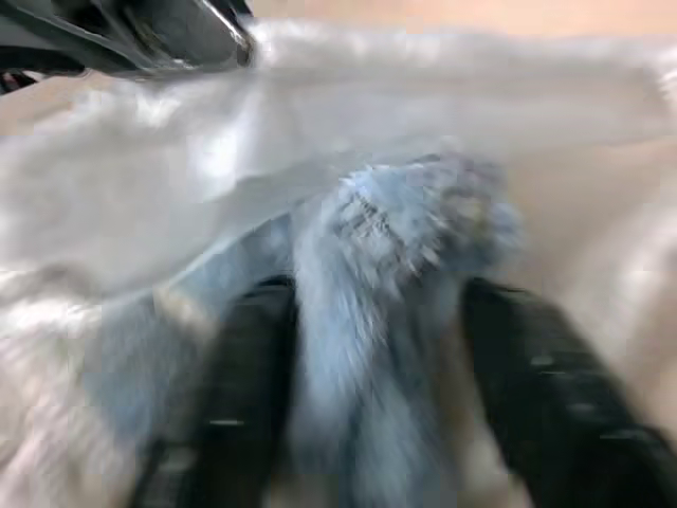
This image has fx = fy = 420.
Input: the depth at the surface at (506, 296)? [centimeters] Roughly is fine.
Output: 9 cm
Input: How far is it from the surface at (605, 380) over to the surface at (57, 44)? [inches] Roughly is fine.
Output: 5 in
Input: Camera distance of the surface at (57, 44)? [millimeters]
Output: 98 mm
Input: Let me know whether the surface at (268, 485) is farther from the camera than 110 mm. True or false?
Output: false
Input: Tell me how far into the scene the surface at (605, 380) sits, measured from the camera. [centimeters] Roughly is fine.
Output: 6 cm
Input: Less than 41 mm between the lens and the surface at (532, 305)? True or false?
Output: false
